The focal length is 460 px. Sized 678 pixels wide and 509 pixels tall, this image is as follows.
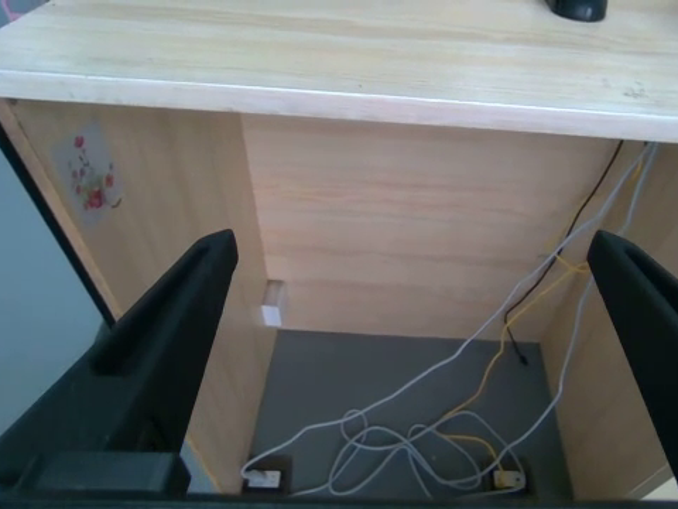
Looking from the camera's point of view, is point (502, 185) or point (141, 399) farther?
point (502, 185)

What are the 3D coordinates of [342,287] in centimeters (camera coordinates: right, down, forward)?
(1.1, 8.3, 117.4)

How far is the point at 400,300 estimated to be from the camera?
3.915 feet

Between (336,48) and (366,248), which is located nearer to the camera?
(336,48)

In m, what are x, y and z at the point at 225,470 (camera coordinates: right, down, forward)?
(-0.213, 0.408, 0.909)

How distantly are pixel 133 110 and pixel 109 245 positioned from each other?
148mm

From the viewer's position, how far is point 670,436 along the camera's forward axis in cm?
9.3

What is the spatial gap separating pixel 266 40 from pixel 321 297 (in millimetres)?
913

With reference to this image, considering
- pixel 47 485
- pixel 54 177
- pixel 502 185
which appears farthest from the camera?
pixel 502 185

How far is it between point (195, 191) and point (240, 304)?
1.090 feet

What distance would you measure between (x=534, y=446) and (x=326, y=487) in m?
0.496

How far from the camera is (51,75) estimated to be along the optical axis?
285mm

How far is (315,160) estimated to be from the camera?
918 mm

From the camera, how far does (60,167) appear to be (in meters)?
0.395

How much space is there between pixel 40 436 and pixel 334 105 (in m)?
0.232

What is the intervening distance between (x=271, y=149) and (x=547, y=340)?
846 millimetres

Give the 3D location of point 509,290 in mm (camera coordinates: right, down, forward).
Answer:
(420, 90, 1132)

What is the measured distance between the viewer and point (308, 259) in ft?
3.642

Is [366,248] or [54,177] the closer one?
[54,177]

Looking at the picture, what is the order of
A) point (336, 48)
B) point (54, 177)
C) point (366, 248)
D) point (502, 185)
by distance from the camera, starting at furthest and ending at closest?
point (366, 248), point (502, 185), point (54, 177), point (336, 48)

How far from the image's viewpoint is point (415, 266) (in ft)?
3.604

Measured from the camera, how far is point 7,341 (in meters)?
1.111

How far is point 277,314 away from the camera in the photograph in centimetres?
113.5
